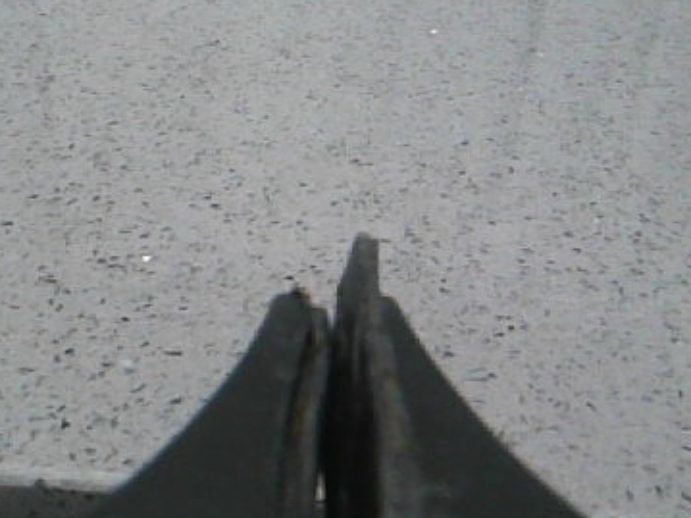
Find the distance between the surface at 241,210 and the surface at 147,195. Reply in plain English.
From the surface at 241,210 to the surface at 147,195 it is 2.7 centimetres.
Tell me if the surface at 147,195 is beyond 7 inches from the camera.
yep
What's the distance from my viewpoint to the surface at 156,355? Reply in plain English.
The range from the camera to the surface at 156,355 is 21.3 centimetres.
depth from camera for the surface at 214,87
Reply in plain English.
The surface at 214,87 has a depth from the camera of 32.3 centimetres.
